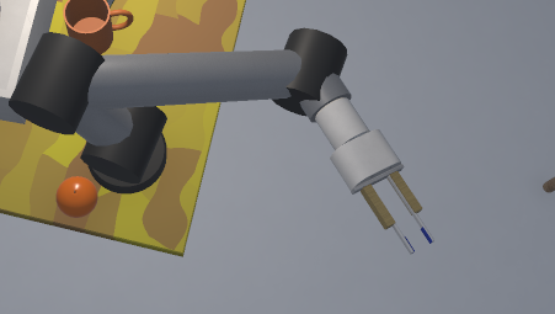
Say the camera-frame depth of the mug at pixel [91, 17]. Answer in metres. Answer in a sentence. In this image, the depth of the mug at pixel [91, 17] is roughly 1.42 m.
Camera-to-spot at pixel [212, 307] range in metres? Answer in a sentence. The spot at pixel [212, 307] appears at a camera distance of 1.93 m.
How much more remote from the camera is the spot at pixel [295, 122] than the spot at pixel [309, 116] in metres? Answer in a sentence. The spot at pixel [295, 122] is more remote from the camera than the spot at pixel [309, 116] by 0.77 m.
